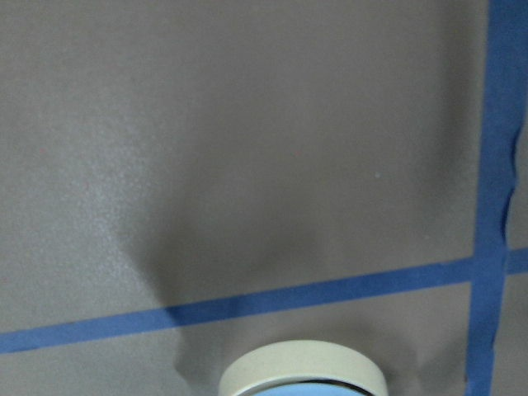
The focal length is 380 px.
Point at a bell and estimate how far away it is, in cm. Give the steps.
Position in the image: (302, 376)
Edge pixels: (227, 367), (379, 367)
Span in pixels = 379 − 227 = 152 px
Physical span ≈ 5.8 cm
Distance from the camera = focal length × physical span ÷ span in pixels = 380 × 5.8 ÷ 152 = 14.5 cm
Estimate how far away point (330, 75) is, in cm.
9.8
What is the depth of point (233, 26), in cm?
9.2
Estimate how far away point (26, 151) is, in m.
0.110
